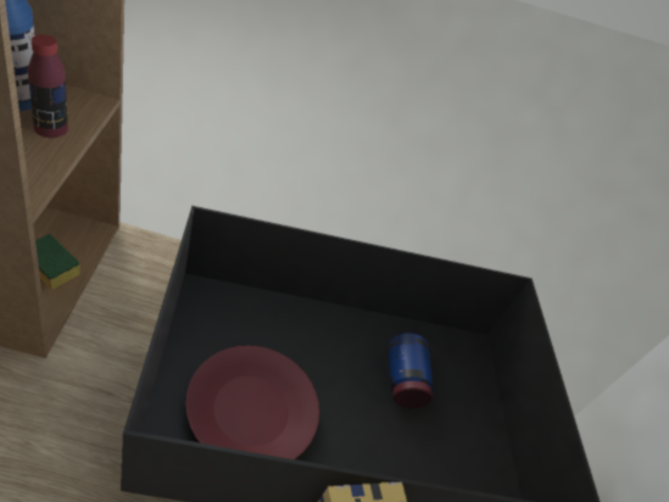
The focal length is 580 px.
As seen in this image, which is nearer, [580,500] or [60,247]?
[580,500]

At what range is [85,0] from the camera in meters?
0.767

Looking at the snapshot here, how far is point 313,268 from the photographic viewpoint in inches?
40.54

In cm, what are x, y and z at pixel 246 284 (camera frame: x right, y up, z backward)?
(-16.3, -6.2, -106.5)

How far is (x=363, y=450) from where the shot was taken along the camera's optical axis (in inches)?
35.91

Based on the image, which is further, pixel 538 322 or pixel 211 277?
pixel 211 277

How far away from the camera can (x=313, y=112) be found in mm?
2872

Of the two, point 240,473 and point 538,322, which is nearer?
point 240,473

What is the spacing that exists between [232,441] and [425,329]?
0.439m

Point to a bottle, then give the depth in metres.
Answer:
(48,88), 0.717 metres

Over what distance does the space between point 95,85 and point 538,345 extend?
81.5cm

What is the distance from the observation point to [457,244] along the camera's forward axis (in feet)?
8.091

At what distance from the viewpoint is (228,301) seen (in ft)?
3.385

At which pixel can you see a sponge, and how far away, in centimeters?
[55, 262], 93.5 centimeters

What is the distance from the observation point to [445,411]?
1.004 m

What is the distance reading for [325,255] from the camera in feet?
3.296

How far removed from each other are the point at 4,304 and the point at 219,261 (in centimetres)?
35.8

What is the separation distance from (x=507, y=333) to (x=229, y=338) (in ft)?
1.635

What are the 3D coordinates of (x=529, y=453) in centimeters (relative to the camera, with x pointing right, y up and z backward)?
(30.0, -31.4, -93.7)

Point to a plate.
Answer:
(252,402)
